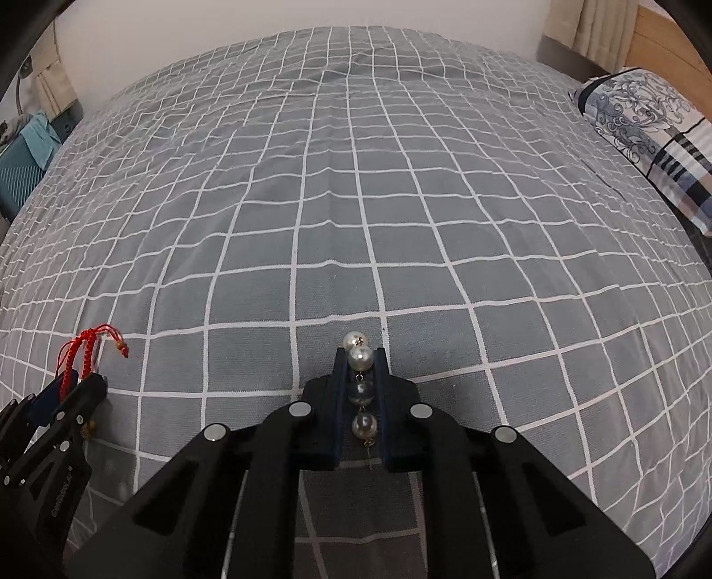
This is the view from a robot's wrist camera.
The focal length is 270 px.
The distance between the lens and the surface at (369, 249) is 17 cm.
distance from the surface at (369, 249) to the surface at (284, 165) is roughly 13 cm
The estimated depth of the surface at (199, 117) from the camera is 34 cm.
